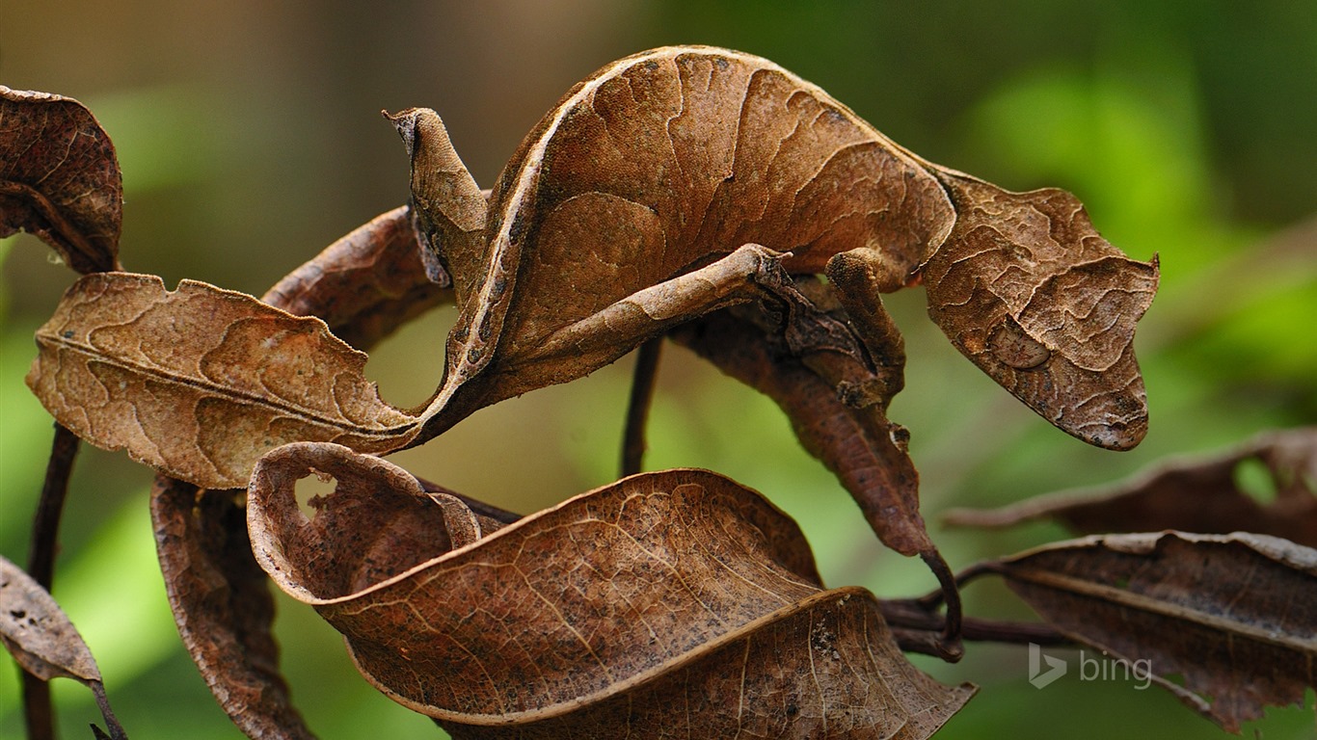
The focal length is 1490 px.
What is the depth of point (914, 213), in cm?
13.6
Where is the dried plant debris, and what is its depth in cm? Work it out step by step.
Location: (590, 607)
Endpoints: (253, 544), (970, 692)
Size in pixels = sqrt((970 - 253)^2 + (692 - 544)^2) = 732 px
Physical size: about 5.8 cm
Depth = focal length * physical size / size in pixels = 1490 * 5.8 / 732 = 11.8 cm
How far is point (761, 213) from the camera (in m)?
0.13
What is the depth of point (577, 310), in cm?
12.3
